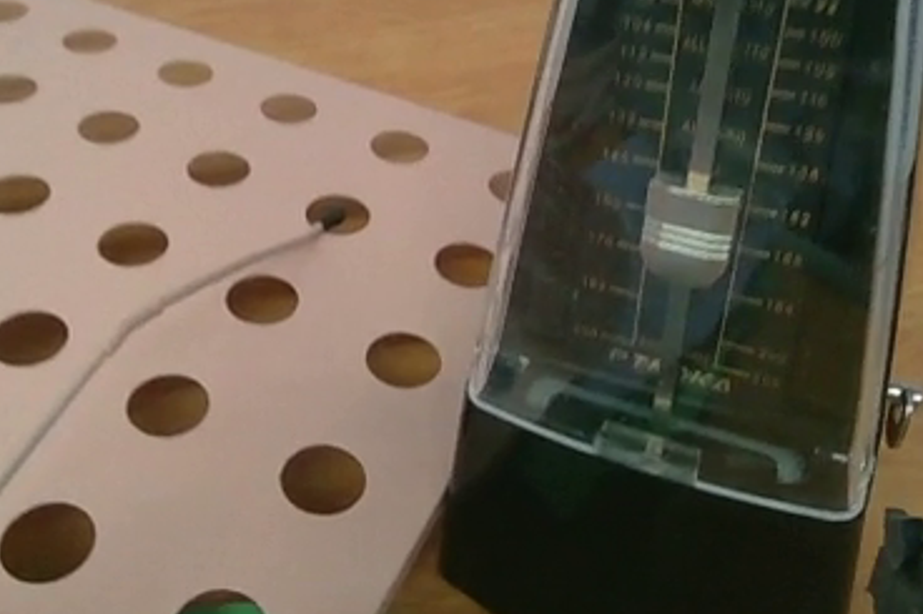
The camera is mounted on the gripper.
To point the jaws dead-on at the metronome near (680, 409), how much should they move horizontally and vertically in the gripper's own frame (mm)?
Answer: 49mm right, then 37mm down
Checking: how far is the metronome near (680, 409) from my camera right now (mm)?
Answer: 183mm
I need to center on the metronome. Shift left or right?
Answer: Right
